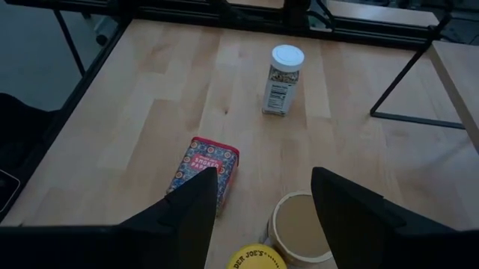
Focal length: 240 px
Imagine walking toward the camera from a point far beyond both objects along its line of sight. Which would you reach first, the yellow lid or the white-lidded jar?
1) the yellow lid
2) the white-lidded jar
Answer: 2
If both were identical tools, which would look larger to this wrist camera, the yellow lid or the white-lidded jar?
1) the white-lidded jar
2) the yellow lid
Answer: 2
